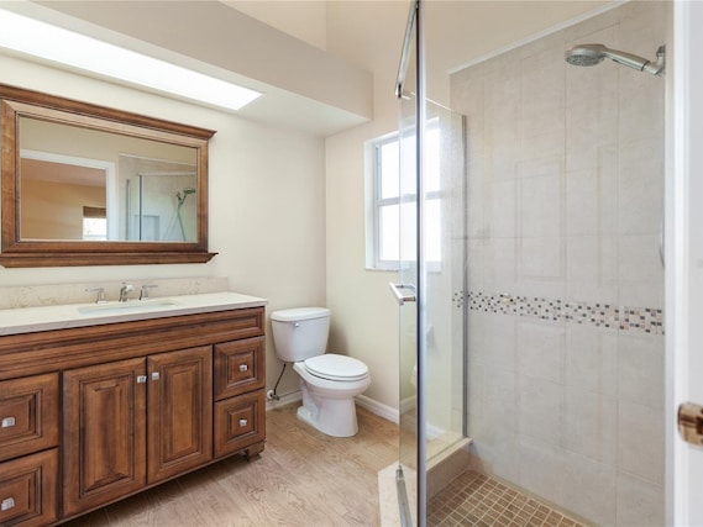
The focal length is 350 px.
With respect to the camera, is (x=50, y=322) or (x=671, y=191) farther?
(x=50, y=322)

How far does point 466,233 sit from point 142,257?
180 centimetres

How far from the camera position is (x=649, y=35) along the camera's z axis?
127 cm

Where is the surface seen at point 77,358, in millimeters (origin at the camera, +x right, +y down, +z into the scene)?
(-1083, 375, 1381)

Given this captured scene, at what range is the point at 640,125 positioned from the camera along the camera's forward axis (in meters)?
1.29

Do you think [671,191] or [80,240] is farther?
[80,240]

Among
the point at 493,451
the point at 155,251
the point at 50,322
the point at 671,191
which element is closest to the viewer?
the point at 671,191

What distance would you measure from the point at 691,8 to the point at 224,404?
6.57ft

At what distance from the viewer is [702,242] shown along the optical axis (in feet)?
1.23

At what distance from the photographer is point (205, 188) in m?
2.23

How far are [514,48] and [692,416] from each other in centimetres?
178

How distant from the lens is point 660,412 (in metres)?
1.08

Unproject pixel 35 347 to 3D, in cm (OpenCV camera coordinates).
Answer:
(-117, 31, 129)

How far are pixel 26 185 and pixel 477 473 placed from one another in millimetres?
2577

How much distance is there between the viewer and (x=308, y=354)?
247cm

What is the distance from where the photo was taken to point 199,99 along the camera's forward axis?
2.14 meters

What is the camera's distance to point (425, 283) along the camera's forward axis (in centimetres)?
155

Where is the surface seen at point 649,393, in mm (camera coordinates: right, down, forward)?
(1065, 464, 1285)

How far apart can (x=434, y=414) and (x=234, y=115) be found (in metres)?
2.19

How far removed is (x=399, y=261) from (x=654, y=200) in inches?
50.1

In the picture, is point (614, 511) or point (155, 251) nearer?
point (614, 511)

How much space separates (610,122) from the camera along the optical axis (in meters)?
1.37

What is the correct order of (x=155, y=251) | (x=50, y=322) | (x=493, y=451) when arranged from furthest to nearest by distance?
(x=155, y=251), (x=493, y=451), (x=50, y=322)
